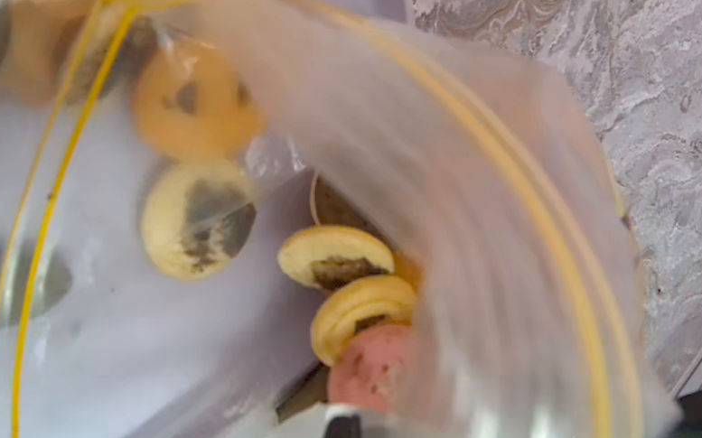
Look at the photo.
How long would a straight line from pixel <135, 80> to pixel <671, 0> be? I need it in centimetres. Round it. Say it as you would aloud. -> thirty centimetres
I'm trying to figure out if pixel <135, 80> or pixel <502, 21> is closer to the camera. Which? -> pixel <135, 80>
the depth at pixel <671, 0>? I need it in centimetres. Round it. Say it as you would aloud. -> thirty-one centimetres
